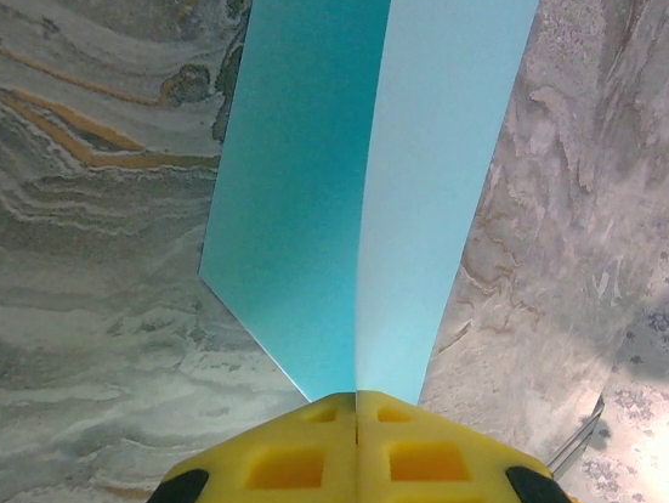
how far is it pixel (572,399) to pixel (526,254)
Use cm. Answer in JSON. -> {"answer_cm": 30.6}
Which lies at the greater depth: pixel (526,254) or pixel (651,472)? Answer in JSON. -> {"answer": "pixel (651,472)"}
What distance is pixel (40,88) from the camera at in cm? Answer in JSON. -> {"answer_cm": 6.9}
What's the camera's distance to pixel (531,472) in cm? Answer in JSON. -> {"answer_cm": 6.2}
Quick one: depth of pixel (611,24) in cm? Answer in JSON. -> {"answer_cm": 20.6}
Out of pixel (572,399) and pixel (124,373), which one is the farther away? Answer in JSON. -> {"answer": "pixel (572,399)"}
